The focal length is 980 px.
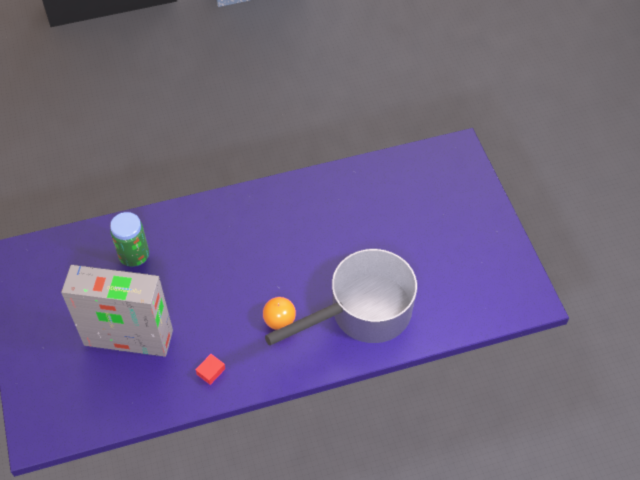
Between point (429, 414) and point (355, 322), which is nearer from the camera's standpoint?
point (355, 322)

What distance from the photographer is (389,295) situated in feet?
6.735

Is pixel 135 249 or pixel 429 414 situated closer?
pixel 135 249

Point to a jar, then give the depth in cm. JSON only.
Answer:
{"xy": [129, 239], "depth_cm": 201.6}

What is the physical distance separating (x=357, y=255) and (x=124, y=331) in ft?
1.615

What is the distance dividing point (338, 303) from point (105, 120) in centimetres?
183.9

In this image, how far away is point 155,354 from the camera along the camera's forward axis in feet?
6.484

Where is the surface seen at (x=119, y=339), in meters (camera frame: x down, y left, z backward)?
(0.198, 0.398, -1.944)

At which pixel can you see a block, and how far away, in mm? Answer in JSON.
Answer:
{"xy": [210, 369], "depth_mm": 1938}

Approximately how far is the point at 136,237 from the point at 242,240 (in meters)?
0.239

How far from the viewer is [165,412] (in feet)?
6.267

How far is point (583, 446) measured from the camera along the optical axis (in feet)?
9.209

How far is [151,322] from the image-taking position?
1863mm

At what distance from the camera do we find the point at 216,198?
2200 mm

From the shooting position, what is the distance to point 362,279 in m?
2.075

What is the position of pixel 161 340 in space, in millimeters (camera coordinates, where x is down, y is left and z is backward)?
(197, 311, -1922)

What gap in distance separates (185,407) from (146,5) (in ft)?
7.534

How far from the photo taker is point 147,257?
2.103m

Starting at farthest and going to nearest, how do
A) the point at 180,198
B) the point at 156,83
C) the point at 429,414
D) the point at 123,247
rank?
the point at 156,83 → the point at 429,414 → the point at 180,198 → the point at 123,247
